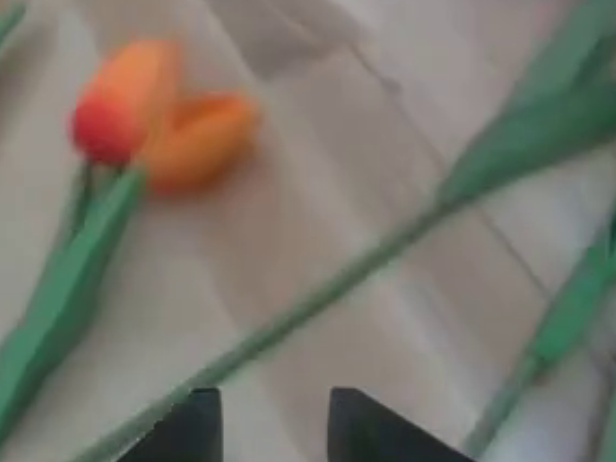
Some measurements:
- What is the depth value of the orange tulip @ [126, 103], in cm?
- Depth: 20.3 cm.
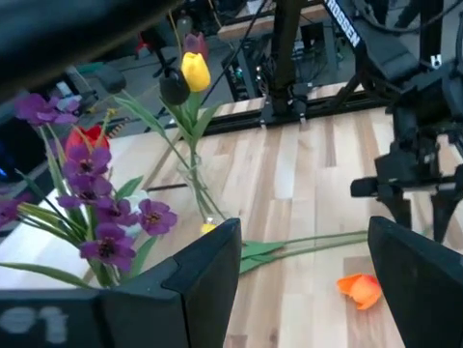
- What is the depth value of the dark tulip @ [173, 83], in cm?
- Depth: 35.0 cm.
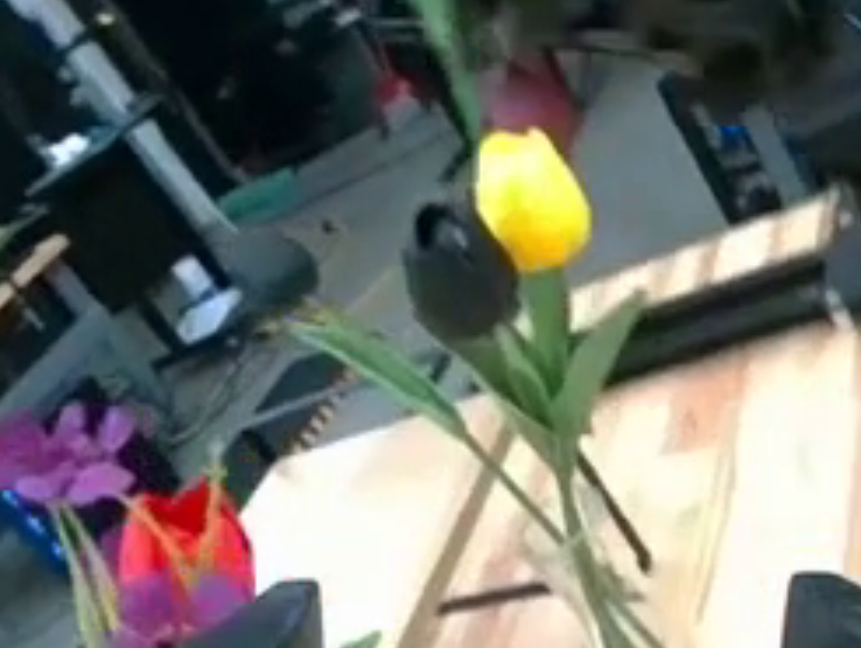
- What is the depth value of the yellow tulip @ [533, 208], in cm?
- Depth: 35.1 cm.
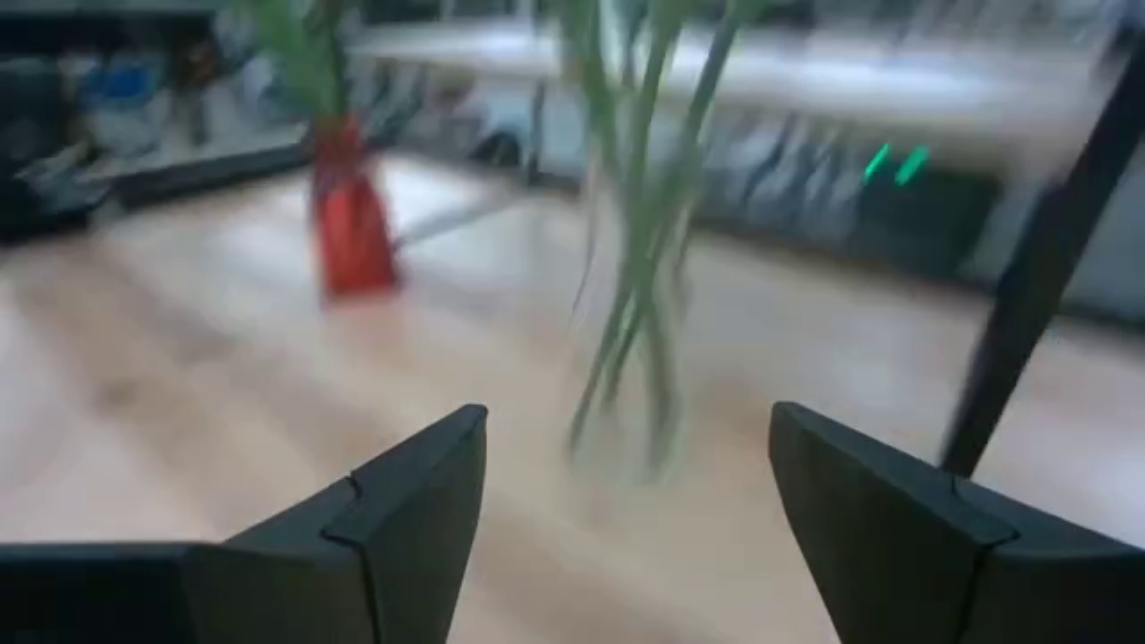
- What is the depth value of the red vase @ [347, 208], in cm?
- Depth: 36.4 cm.
